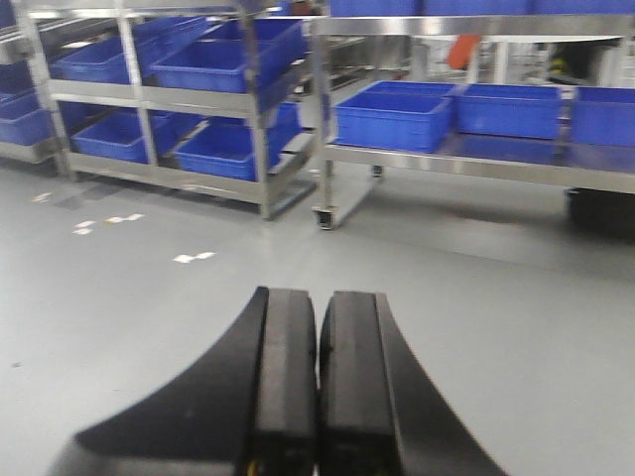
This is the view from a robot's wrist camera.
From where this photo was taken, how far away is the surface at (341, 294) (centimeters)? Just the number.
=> 12
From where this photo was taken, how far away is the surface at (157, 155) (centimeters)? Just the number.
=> 250
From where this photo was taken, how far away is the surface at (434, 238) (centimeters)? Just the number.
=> 201
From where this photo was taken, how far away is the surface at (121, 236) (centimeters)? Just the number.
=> 215
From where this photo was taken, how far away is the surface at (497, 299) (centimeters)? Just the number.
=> 163
